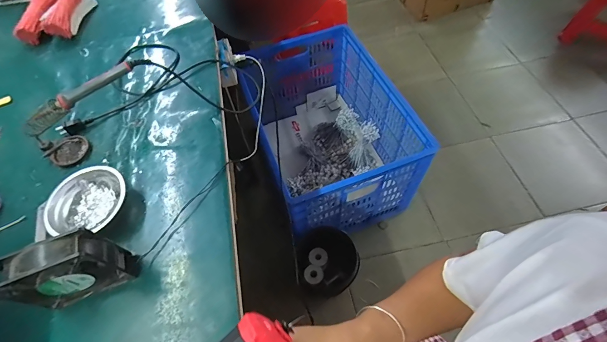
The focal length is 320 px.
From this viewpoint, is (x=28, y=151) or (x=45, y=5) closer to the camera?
(x=28, y=151)

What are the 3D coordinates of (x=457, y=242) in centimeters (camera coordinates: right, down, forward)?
(55.1, 25.6, 114.5)

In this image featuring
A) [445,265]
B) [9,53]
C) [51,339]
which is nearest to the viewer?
[445,265]

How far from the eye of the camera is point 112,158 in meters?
0.597

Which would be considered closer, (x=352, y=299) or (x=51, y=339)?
(x=51, y=339)

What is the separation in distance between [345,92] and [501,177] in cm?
72.5

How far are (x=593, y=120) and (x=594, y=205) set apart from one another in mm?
385

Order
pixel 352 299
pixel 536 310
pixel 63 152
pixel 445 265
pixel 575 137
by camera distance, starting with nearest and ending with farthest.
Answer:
pixel 536 310 → pixel 445 265 → pixel 63 152 → pixel 352 299 → pixel 575 137

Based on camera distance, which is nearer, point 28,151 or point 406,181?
point 28,151

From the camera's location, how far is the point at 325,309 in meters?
1.083

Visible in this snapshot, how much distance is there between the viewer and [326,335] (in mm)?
308

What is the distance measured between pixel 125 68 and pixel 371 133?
33.62 inches

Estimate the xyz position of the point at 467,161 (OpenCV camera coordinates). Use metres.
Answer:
(0.678, -0.037, 1.318)

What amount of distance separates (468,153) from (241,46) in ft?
3.672

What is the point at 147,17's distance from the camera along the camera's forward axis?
31.06 inches

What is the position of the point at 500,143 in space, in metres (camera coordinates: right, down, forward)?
(0.814, -0.114, 1.319)

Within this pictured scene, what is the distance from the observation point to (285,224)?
1.235m

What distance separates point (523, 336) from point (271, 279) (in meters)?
1.065

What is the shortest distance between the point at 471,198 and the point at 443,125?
0.494 m

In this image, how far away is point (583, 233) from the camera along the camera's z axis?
0.699 feet

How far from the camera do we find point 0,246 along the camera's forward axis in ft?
1.774

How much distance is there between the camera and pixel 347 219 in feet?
3.699

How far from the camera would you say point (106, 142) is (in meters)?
0.620
